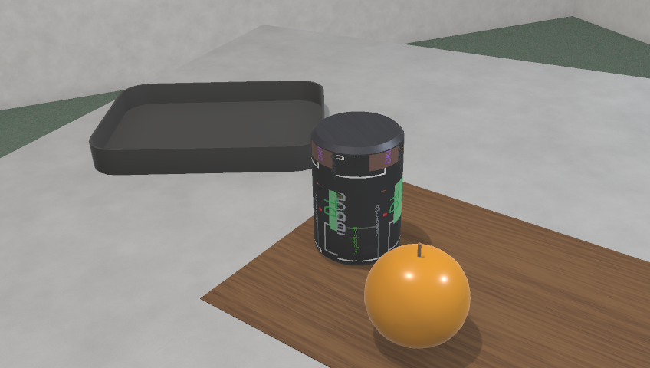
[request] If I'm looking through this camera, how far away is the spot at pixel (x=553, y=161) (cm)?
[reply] 70.8 centimeters.
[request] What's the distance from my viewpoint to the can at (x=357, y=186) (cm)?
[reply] 51.5 centimeters.
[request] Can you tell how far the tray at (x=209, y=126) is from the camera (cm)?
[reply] 79.4 centimeters.
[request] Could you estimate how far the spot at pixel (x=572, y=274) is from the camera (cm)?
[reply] 54.1 centimeters.
